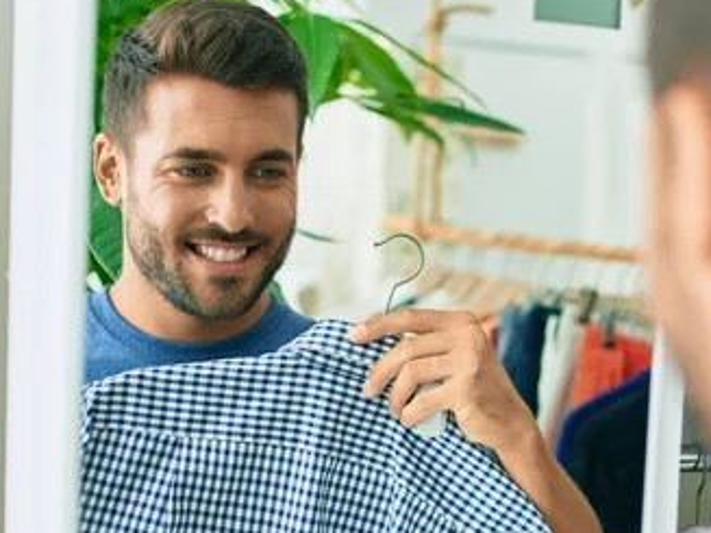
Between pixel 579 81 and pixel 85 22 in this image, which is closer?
pixel 85 22

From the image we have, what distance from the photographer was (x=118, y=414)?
1116 mm

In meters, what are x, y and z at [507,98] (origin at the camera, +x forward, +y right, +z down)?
(1.23, 0.12, -0.13)

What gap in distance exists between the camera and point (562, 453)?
1.24 metres

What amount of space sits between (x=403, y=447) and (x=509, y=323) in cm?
15

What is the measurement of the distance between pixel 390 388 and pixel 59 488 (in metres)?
0.24

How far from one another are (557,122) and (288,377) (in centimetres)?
30

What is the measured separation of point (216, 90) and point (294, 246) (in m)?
0.12

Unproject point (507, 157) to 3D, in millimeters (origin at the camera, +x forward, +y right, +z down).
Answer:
(1244, 117, -83)

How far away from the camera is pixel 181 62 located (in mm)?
1110

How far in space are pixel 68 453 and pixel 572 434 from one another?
1.31ft

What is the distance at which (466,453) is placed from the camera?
1.17 m

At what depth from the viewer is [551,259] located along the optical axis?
4.15 feet

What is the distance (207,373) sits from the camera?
3.69ft

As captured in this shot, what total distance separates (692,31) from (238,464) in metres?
0.70

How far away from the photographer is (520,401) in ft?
3.98

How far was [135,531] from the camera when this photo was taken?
3.70 feet

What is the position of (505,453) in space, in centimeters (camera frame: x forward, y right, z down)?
(119, 11, 14)

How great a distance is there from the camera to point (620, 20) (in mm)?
1280
